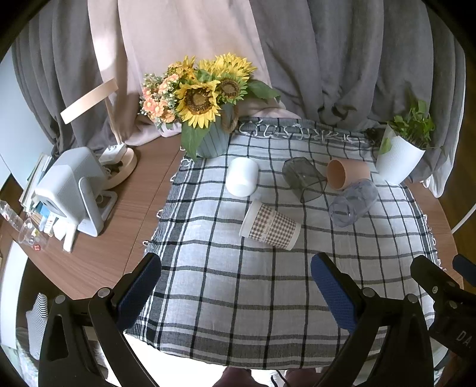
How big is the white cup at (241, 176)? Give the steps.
Physical size ~ 8.5 cm
Edge pixels: (238, 197), (245, 157)
Size in the image = sqrt((245 - 238)**2 + (197 - 157)**2) = 41 px
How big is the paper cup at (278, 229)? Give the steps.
Physical size ~ 9.3 cm
Edge pixels: (245, 216), (297, 237)
Size in the image = sqrt((297 - 245)**2 + (237 - 216)**2) = 56 px
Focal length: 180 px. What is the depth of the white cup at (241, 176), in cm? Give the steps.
Distance = focal length * physical size / size in the image = 180 * 8.5 / 41 = 37.3 cm
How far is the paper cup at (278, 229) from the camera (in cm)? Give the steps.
Distance = focal length * physical size / size in the image = 180 * 9.3 / 56 = 29.9 cm
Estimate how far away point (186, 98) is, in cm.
29.6
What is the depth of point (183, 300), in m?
0.271
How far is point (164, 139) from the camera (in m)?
0.604
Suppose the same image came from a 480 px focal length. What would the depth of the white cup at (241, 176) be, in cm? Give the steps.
Distance = focal length * physical size / size in the image = 480 * 8.5 / 41 = 99.5 cm
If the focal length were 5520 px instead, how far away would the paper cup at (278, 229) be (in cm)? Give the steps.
Distance = focal length * physical size / size in the image = 5520 * 9.3 / 56 = 916.7 cm
